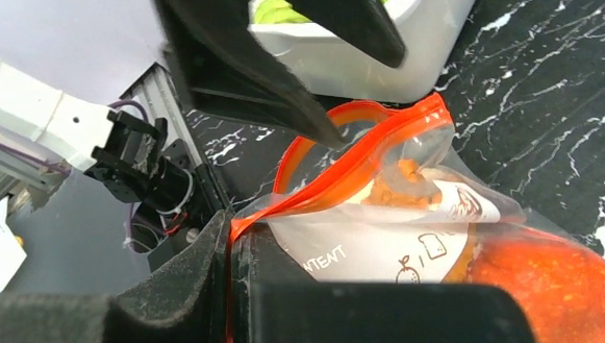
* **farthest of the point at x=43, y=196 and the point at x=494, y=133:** the point at x=43, y=196
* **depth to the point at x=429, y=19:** 39.9 cm
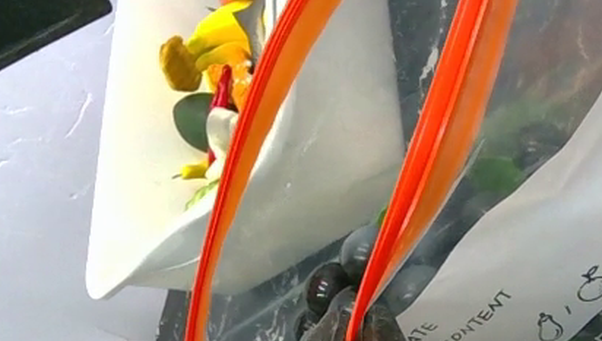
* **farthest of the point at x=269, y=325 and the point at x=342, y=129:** the point at x=269, y=325
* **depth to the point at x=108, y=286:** 54.7 cm
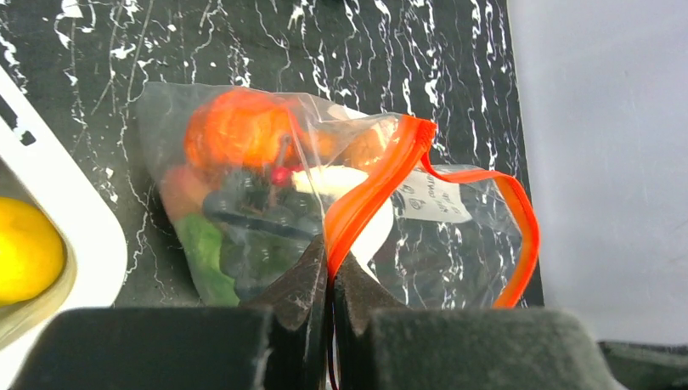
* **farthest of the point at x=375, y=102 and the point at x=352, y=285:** the point at x=375, y=102
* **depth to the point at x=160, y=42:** 34.5 cm
